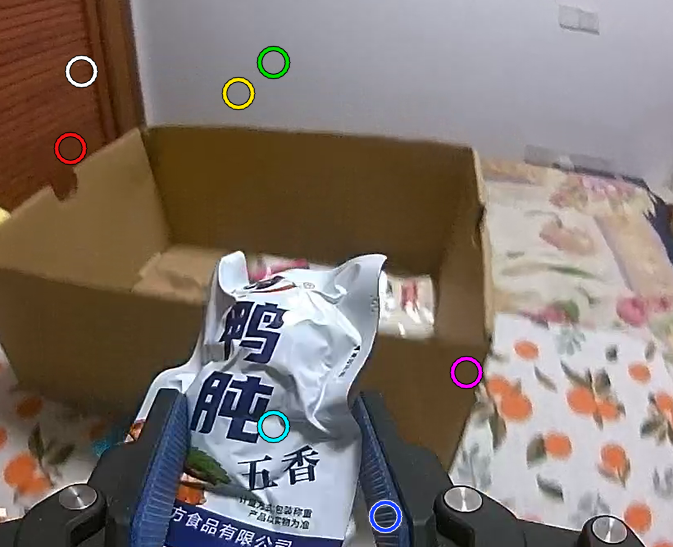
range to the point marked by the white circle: 109.4 centimeters
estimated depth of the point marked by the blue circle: 8.3 centimeters
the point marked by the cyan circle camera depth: 10.6 centimeters
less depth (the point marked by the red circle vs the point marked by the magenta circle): the point marked by the magenta circle
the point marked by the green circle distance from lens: 203.9 centimeters
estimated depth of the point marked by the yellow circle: 214.9 centimeters
